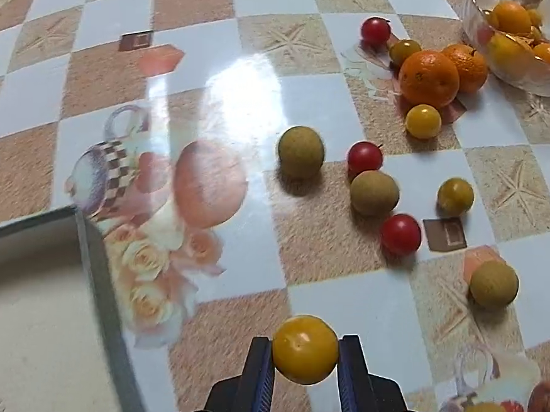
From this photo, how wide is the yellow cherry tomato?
approximately 2.0 centimetres

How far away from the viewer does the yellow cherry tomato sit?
approximately 11.1 centimetres

